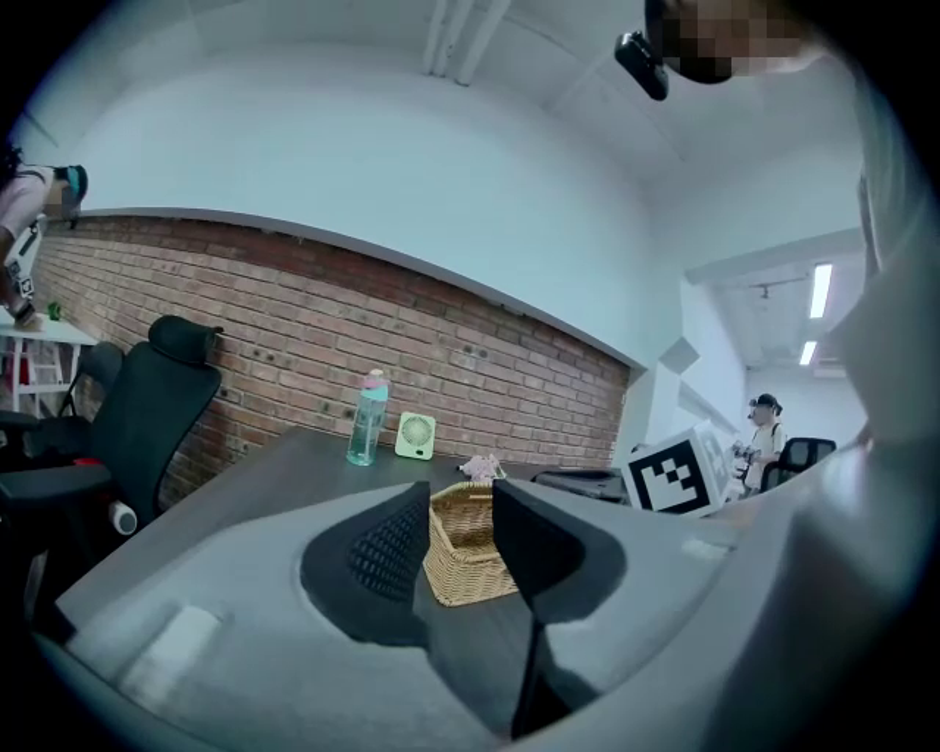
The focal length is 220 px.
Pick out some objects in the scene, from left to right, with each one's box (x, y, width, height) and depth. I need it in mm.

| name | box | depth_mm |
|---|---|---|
| clear water bottle | [347, 370, 42, 96] | 587 |
| light green fan | [395, 413, 41, 47] | 789 |
| wicker basket | [423, 483, 94, 124] | 217 |
| pink plush toy | [460, 454, 45, 28] | 646 |

